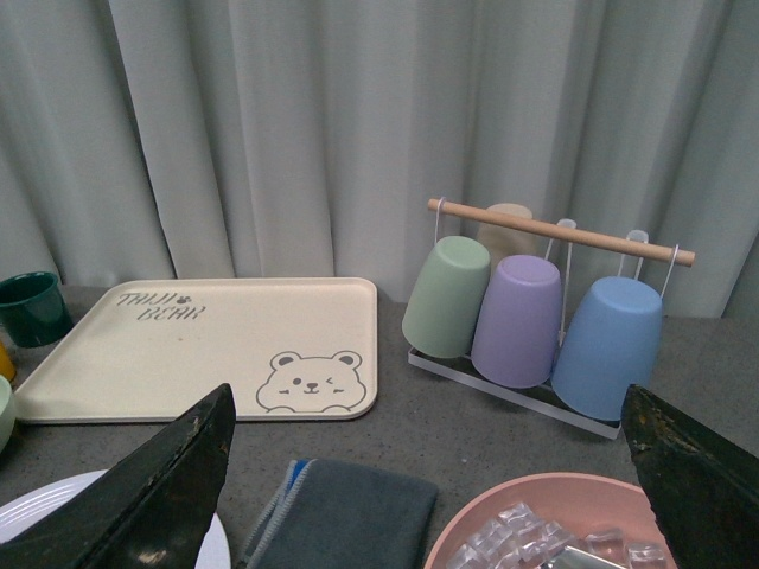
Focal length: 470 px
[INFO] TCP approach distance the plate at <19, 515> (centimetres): 14.4
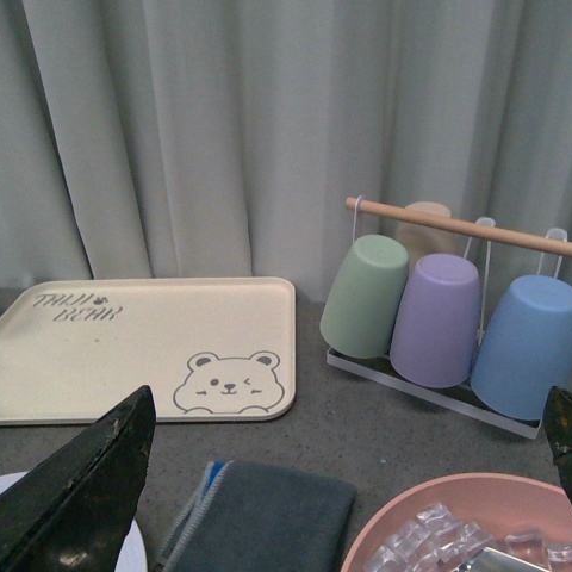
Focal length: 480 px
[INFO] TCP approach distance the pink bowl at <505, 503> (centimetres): 11.7
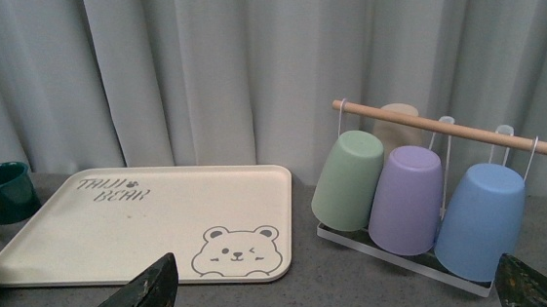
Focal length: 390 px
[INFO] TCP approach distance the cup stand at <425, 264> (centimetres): 27.9
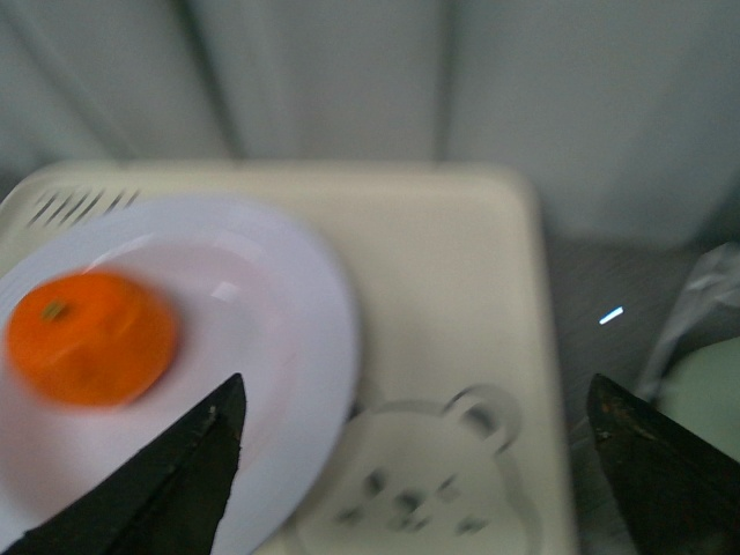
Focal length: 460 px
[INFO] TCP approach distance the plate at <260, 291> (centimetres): 16.3
